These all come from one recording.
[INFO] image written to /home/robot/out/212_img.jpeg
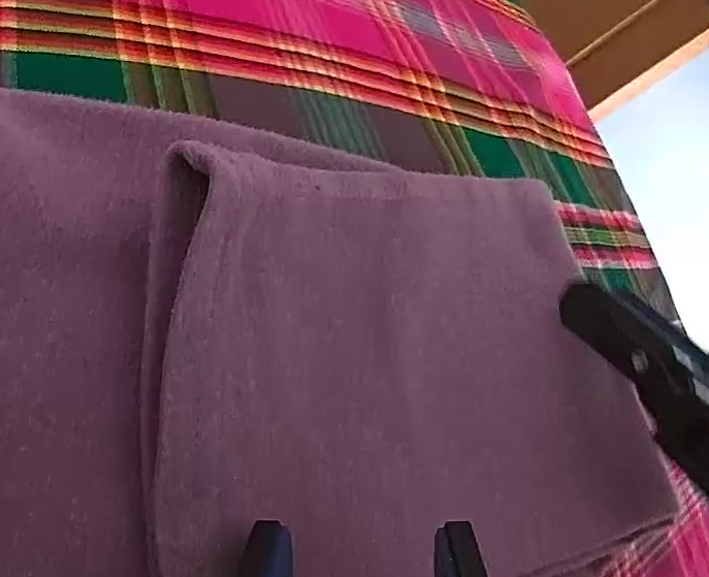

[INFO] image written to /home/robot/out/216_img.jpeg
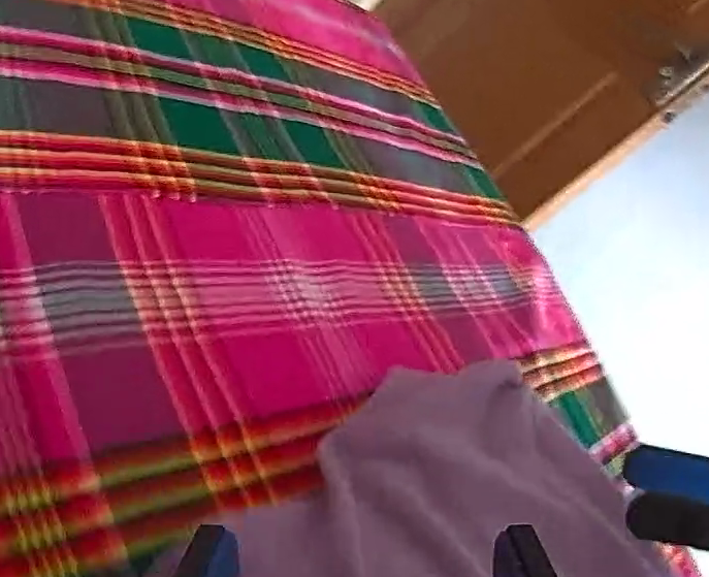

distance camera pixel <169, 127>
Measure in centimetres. 27.7 cm
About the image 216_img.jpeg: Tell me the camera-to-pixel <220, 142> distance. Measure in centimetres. 29.6 cm
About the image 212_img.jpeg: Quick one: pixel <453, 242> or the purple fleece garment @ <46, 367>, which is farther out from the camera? pixel <453, 242>
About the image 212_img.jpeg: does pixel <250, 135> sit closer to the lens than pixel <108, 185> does nope
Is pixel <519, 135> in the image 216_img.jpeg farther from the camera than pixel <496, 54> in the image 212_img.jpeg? yep
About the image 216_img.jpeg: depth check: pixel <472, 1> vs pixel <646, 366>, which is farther pixel <472, 1>
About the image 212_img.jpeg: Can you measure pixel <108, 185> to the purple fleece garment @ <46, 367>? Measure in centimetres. 4.5 cm
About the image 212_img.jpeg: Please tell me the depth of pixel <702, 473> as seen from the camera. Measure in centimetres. 13.3 cm
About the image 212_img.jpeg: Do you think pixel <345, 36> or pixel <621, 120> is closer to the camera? pixel <345, 36>
